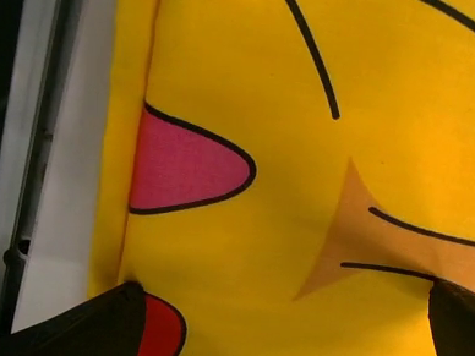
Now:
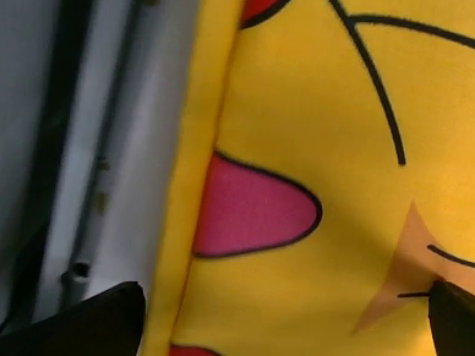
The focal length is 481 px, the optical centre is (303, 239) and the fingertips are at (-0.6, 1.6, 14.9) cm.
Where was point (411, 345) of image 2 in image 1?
[358, 313]
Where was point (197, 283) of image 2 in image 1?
[135, 238]
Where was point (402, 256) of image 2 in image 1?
[343, 220]
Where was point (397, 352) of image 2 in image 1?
[343, 318]
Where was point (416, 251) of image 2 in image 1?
[358, 214]
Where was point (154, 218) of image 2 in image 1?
[91, 178]
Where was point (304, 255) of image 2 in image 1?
[240, 214]
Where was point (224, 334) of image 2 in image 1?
[166, 290]
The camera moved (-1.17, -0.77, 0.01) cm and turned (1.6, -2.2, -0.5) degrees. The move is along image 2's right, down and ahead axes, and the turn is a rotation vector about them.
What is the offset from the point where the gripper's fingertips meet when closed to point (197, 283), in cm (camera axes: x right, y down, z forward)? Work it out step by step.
Match in image 1: (135, 238)
Lens distortion: small
With the camera's turn undone = (135, 238) rotated by (-1.6, 2.2, 0.5) degrees = (155, 250)
Shift in x = 155 − 197 = -42 px
Pixels from centre = 155 − 303 = -148 px
Depth = (focal length × move right − pixels from centre × move ahead) ÷ shift = (481 × (-1.17) − (-148) × 0.01) ÷ (-42) = (-562.77 − (-1.48)) ÷ (-42) = -561.29 ÷ (-42) = 13.4 cm
Right of the camera = (x − centre x) × depth ÷ focal length = (197 − 303) × 13.4 ÷ 481 = -3.0 cm
Down from the camera = (y − centre y) × depth ÷ focal length = (283 − 239) × 13.4 ÷ 481 = 1.2 cm
Offset = (right, down, depth) − fingertips = (-3.0, 1.2, 13.4) − (-0.6, 1.6, 14.9) = (-2.4, -0.4, -1.5) cm
If I closed now, would that point be between the fingertips? maybe
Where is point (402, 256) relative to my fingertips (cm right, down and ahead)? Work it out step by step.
Match in image 1: (343, 220)
Lens distortion: small
With the camera's turn undone = (343, 220) rotated by (-1.6, 2.2, 0.5) degrees = (362, 234)
Shift in x = 362 − 402 = -40 px
Pixels from centre = 362 − 303 = 59 px
Depth = (focal length × move right − pixels from centre × move ahead) ÷ shift = (481 × (-1.17) − 59 × 0.01) ÷ (-40) = (-562.77 − 0.59) ÷ (-40) = -563.36 ÷ (-40) = 14.1 cm
Right of the camera = (x − centre x) × depth ÷ focal length = (402 − 303) × 14.1 ÷ 481 = 2.9 cm
Down from the camera = (y − centre y) × depth ÷ focal length = (256 − 239) × 14.1 ÷ 481 = 0.5 cm
Offset = (right, down, depth) − fingertips = (2.9, 0.5, 14.1) − (-0.6, 1.6, 14.9) = (3.5, -1.1, -0.8) cm
If I closed now, would that point be between the fingertips? maybe
